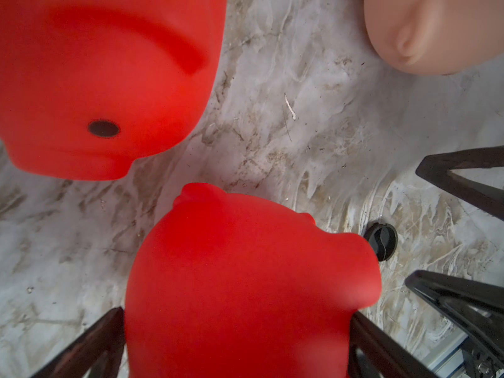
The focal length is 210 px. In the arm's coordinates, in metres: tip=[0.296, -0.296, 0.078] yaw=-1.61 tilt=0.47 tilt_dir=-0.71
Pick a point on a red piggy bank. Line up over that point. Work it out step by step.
Red piggy bank: at (248, 288)
Going straight down, the gripper lands at: (233, 316)
Error right in the image ≈ -0.001 m
Error up in the image ≈ 0.022 m
Image right, in the arm's axes = (cos(yaw), sin(yaw)) = (cos(-1.61), sin(-1.61)) = (-0.039, -0.999)
Image up, in the arm's axes = (-sin(yaw), cos(yaw)) = (0.999, -0.039)
Move = error right × image right + error up × image up = -0.001 × (-0.039, -0.999) + 0.022 × (0.999, -0.039) = (0.022, 0.000) m
Goal = tip + move = (0.296, -0.296) + (0.022, 0.000) = (0.318, -0.296) m
Distance to move = √(0.022² + 0.000²) = 0.022 m
Lined up to begin with (within 0.02 m)? 0.022 ≥ 0.02, so no
